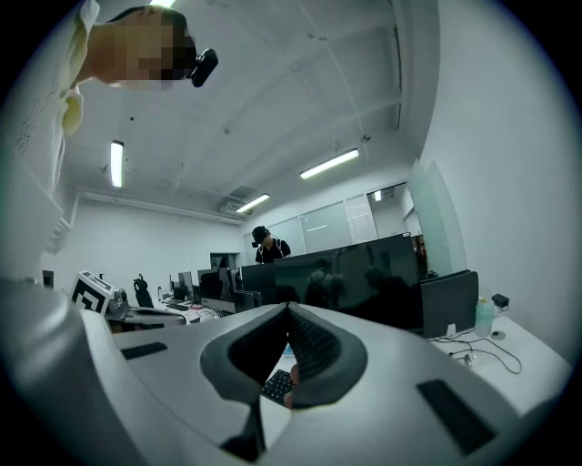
The spot at (279, 131) appears at a camera distance of 2.28 m.
Straight-line distance, the spot at (279, 131) to the spot at (266, 214): 2.37 m.
Measured point to point, the spot at (269, 173) and the spot at (393, 207) are 3.20 m apart.
